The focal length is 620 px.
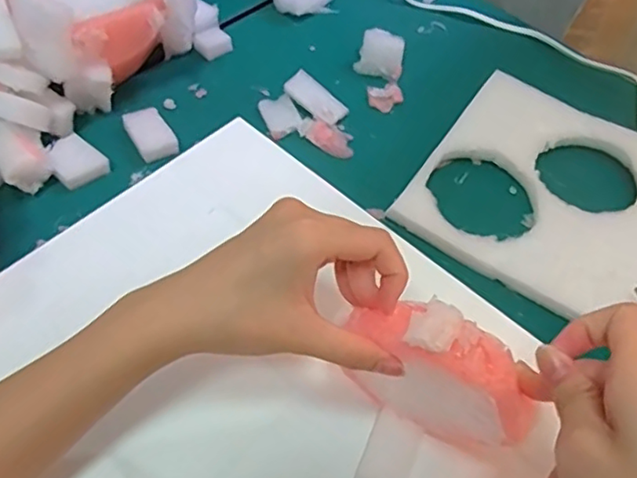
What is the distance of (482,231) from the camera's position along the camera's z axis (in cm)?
43.2

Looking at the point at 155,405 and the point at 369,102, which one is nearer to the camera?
the point at 155,405

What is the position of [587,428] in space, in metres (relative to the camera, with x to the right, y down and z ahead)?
(0.097, 0.068, 0.224)

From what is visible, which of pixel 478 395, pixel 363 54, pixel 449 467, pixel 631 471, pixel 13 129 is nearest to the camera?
pixel 631 471

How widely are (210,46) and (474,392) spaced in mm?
376

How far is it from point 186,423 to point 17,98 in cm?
24.3

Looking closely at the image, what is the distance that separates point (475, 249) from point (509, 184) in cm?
7.5

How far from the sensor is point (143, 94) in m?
0.492

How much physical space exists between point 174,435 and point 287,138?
0.775ft

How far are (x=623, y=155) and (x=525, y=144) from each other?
75 millimetres

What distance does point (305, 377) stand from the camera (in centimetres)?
36.1

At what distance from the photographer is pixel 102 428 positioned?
332 millimetres

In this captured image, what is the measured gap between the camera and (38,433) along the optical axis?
27.5cm

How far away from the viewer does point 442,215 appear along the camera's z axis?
0.436m

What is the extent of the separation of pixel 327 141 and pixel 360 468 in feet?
0.793

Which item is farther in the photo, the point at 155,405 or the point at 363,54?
the point at 363,54

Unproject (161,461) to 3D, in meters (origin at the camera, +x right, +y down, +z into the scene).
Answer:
(-0.080, 0.113, 0.327)

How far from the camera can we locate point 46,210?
16.82 inches

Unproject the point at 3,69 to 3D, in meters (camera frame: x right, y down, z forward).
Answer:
(-0.207, -0.111, 0.412)

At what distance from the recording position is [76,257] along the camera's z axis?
1.347ft

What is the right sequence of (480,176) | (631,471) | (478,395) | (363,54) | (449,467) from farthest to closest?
1. (363,54)
2. (480,176)
3. (449,467)
4. (478,395)
5. (631,471)

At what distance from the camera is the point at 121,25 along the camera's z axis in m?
0.427

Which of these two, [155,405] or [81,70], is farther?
[81,70]
